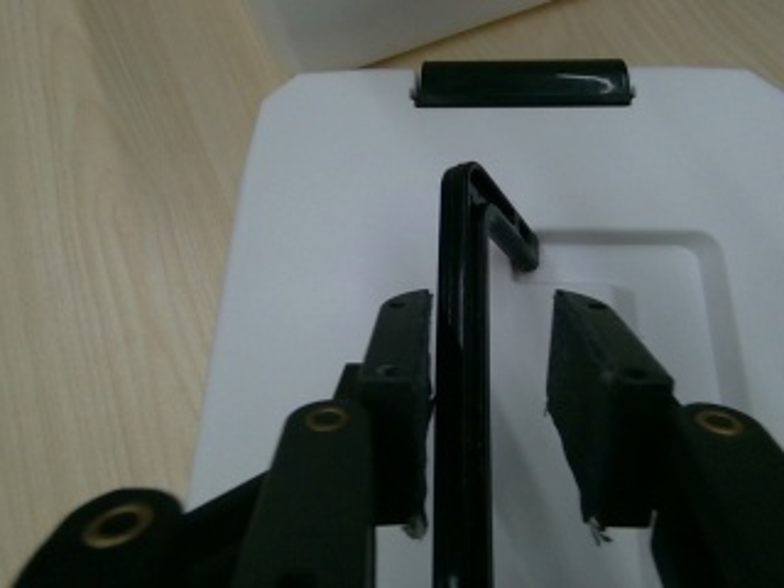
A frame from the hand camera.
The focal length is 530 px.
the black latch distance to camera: 17 cm
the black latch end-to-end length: 7 cm
